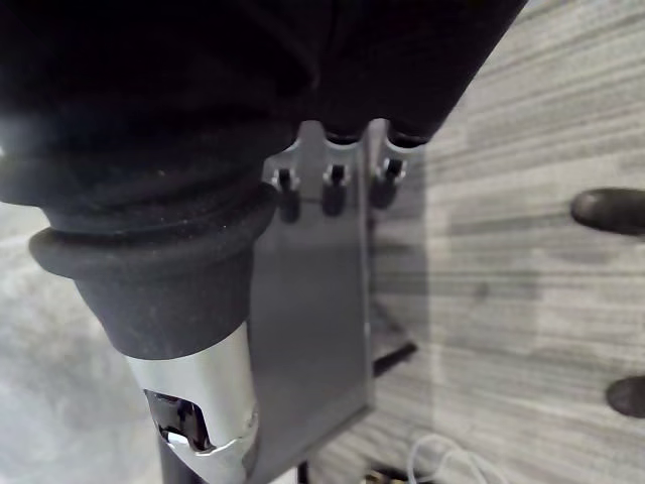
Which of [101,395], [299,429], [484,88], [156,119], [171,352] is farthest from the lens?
[484,88]

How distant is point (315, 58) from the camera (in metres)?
0.058

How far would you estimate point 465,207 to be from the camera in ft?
2.007

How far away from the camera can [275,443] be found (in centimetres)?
38.1

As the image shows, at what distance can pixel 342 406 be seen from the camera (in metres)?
0.472

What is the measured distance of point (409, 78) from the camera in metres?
0.068

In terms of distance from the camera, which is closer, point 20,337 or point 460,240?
point 20,337

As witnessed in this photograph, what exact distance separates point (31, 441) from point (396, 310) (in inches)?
26.24

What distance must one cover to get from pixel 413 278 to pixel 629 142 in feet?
1.387

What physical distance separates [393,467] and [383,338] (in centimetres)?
34.4

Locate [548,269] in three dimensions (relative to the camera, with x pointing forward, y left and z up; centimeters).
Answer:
(52.1, -40.3, -2.9)

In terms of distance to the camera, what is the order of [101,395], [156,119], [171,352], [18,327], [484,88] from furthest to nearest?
[484,88] > [101,395] > [18,327] > [171,352] > [156,119]

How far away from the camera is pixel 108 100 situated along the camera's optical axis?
41 millimetres

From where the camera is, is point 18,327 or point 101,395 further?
point 101,395

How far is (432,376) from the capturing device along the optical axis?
2.261 feet

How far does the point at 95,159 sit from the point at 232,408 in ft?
0.200

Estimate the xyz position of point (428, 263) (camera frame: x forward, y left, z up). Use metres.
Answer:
(0.675, -0.252, -0.023)

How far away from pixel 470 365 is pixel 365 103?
27.11 inches

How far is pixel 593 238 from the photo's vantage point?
1.561 feet

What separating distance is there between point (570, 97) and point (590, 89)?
26 millimetres

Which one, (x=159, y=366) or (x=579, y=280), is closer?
(x=159, y=366)

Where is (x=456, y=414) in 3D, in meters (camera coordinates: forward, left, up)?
(0.657, -0.305, -0.354)

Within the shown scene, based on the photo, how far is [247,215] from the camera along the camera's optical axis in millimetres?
62
